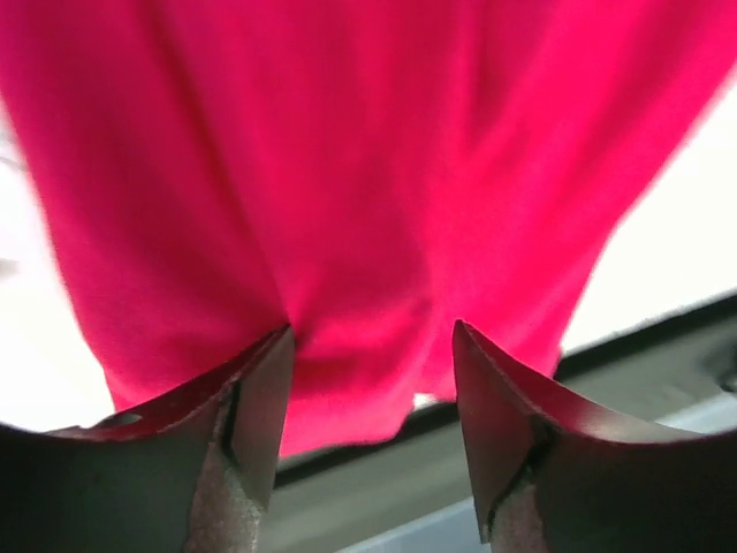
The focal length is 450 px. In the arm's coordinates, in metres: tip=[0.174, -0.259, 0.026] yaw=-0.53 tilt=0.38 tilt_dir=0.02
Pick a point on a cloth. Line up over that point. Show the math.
Cloth: pixel (366, 175)
Going straight down, the gripper lands at: (366, 327)
Gap right in the picture ≈ 0.003 m
Gap up in the picture ≈ 0.053 m
Picture right, in the arm's axes = (cos(yaw), sin(yaw)) = (cos(-0.53), sin(-0.53)) = (0.863, -0.506)
Picture up, in the arm's axes = (-sin(yaw), cos(yaw)) = (0.506, 0.863)
Move = gap right × picture right + gap up × picture up = 0.003 × (0.863, -0.506) + 0.053 × (0.506, 0.863) = (0.029, 0.044) m
Target = tip + move = (0.174, -0.259) + (0.029, 0.044) = (0.203, -0.215) m
Length of the move = √(0.029² + 0.044²) = 0.053 m
Already lined up (within 0.02 m)? 0.053 ≥ 0.02, so no
